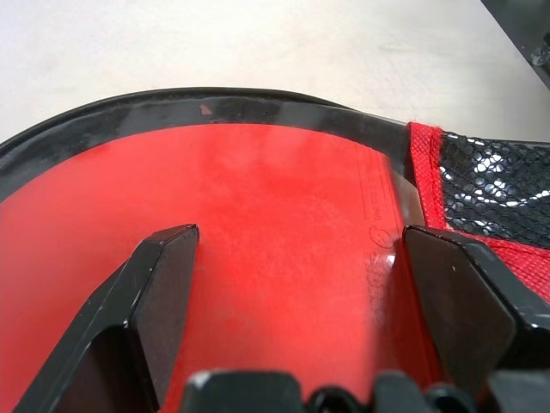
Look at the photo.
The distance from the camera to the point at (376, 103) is 0.179 meters.
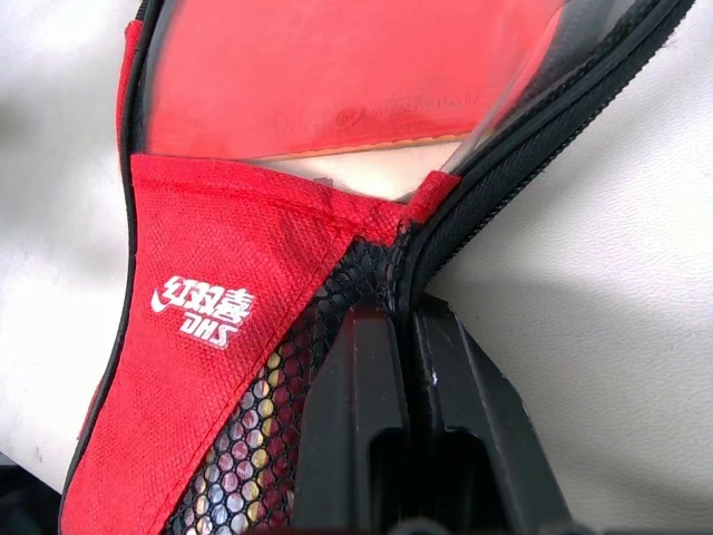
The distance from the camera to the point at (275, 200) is 0.111 meters.
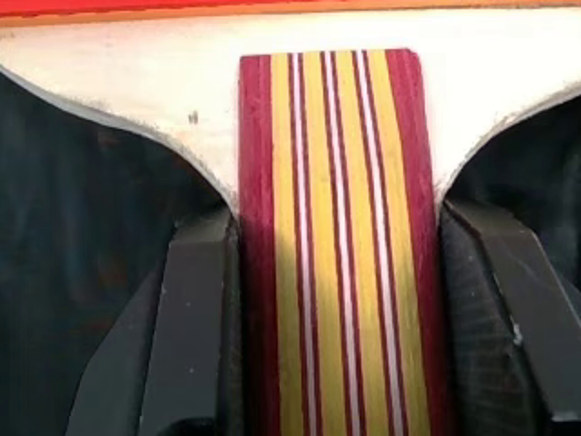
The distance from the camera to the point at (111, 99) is 0.104 meters.
